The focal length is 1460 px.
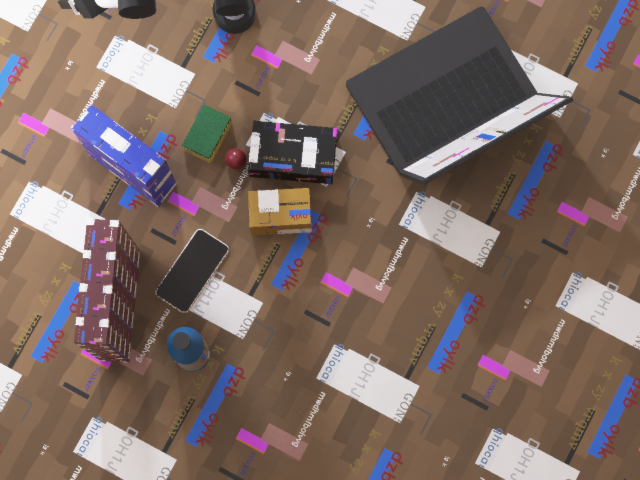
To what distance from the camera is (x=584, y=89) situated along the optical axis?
278.7 centimetres

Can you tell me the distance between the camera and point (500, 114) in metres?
2.763

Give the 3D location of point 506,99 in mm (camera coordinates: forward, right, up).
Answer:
(2773, 353, 266)

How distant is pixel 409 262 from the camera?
2.726 m

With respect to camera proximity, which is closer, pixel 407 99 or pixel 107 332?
pixel 107 332

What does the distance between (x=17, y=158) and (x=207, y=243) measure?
15.74 inches

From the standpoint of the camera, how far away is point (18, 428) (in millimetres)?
2675

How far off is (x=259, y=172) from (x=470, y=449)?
2.096ft

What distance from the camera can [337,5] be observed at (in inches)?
111.22

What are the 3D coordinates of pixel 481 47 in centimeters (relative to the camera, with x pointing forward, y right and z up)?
(279.3, 30.8, 36.7)

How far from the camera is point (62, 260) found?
273.4 cm

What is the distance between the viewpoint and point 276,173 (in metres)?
2.712

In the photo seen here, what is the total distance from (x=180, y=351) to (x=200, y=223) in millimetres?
317

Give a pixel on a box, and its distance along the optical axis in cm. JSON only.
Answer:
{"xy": [292, 152], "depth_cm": 270.6}

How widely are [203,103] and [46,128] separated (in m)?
0.302

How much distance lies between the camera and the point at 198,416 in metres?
2.675

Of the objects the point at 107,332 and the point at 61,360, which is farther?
the point at 61,360
